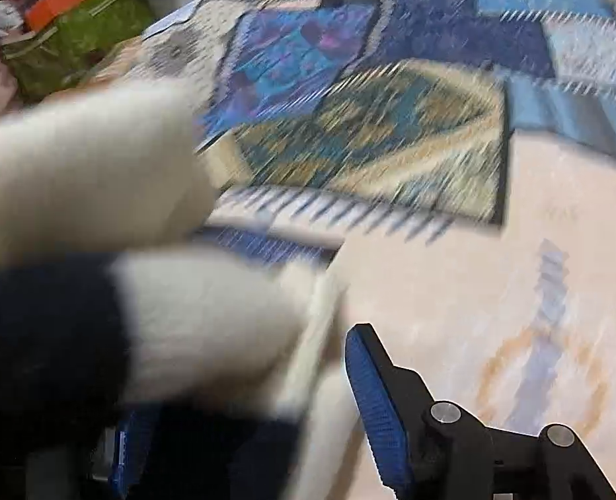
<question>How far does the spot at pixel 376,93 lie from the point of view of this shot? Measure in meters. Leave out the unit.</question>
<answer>0.287</answer>
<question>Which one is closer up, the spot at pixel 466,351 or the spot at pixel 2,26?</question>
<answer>spot at pixel 466,351</answer>
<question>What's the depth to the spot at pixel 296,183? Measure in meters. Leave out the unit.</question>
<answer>0.233</answer>
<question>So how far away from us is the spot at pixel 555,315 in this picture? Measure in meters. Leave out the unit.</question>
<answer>0.149</answer>
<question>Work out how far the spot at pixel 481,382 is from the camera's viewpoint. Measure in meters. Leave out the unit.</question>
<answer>0.140</answer>
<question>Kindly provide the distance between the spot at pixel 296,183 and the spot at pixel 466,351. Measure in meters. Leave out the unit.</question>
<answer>0.135</answer>
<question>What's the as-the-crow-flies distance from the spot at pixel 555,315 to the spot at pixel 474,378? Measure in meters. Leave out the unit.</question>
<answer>0.047</answer>
